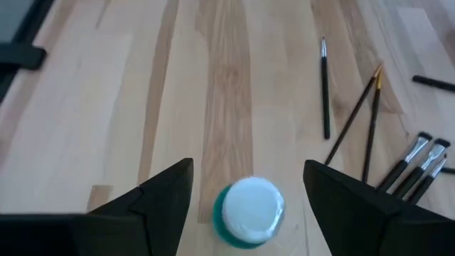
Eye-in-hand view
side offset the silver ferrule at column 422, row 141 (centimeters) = right by 18.9
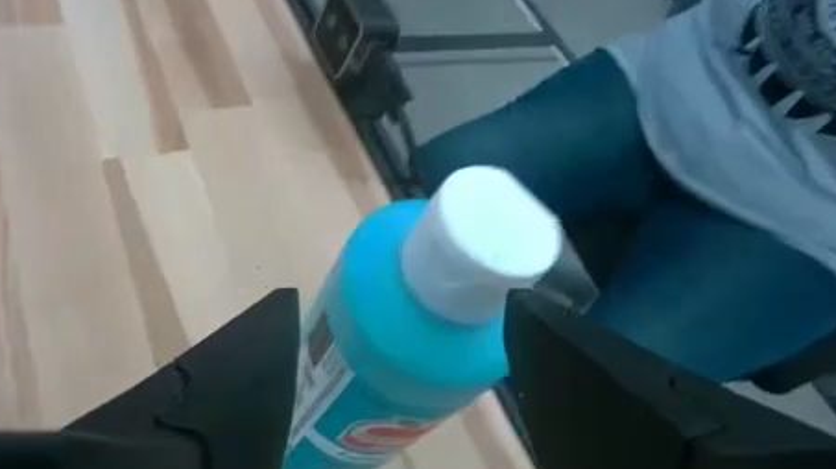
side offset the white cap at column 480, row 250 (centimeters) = right by 1.3
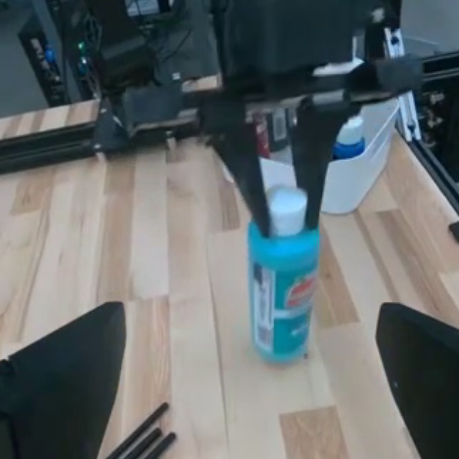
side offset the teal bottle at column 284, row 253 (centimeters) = right by 3.1
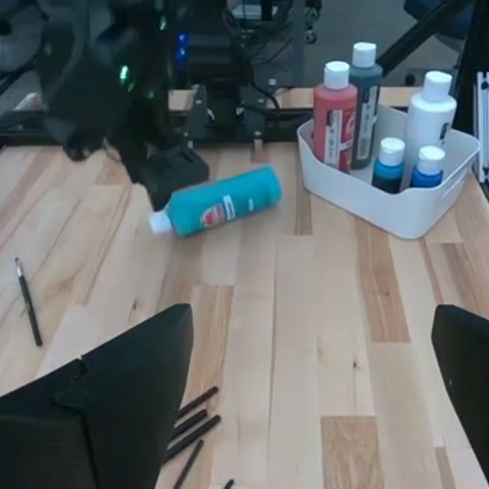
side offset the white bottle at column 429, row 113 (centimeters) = right by 14.5
